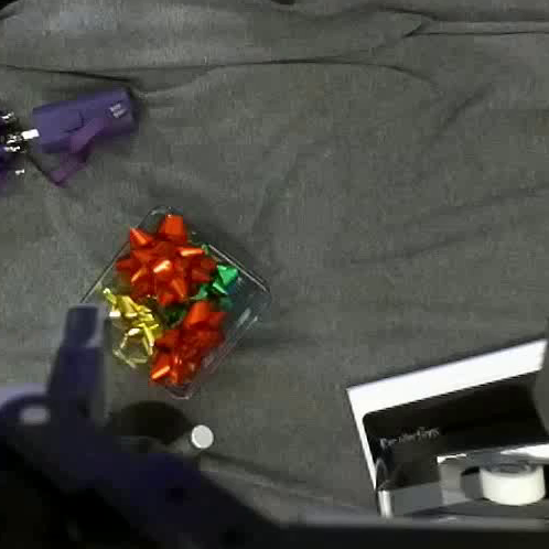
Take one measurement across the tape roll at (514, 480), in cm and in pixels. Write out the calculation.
True size ≈ 4.5 cm
Opposite edges: (481, 483), (545, 483)
Apparent size = 545 - 481 = 64 px
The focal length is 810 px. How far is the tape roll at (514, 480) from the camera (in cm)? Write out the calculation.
Distance = focal length * true size / apparent size = 810 * 4.5 / 64 = 57.0 cm
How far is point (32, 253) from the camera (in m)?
0.650
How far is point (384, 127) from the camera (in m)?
0.618
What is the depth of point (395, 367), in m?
0.648
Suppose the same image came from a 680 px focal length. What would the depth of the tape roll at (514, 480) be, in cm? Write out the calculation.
Distance = focal length * true size / apparent size = 680 * 4.5 / 64 = 47.8 cm
